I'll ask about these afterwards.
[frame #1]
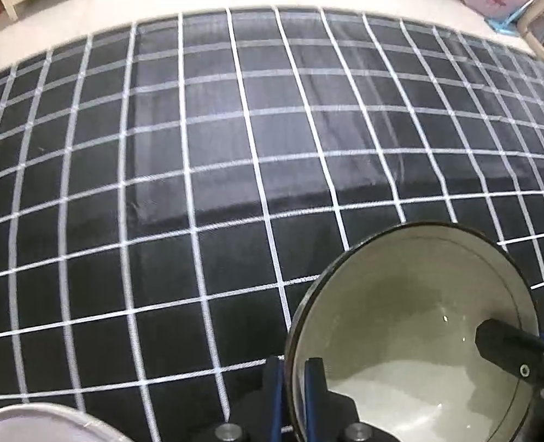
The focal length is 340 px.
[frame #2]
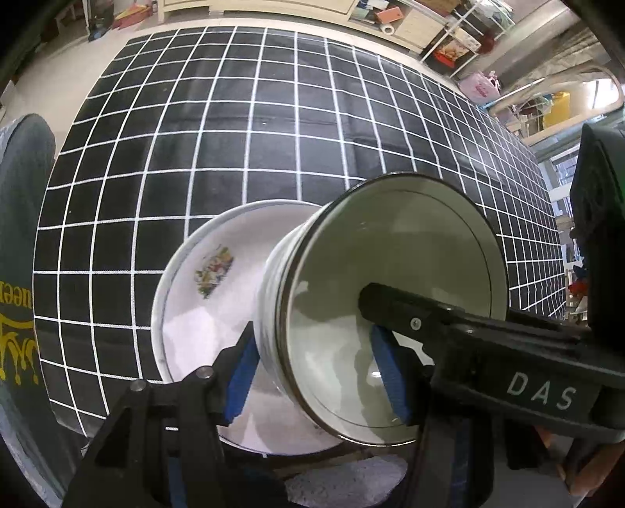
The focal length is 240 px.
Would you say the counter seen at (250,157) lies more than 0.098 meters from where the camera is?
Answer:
Yes
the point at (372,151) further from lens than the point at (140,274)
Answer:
Yes
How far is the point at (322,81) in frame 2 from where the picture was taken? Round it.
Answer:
0.26 meters
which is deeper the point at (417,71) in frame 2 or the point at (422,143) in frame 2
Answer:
The point at (417,71) in frame 2
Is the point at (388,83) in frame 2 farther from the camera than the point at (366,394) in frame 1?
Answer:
Yes
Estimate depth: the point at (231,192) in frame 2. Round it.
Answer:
0.20 meters
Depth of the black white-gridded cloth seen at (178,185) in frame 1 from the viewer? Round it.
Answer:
0.25 meters
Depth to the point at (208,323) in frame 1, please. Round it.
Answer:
0.22 meters
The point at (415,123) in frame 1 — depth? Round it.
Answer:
0.30 meters
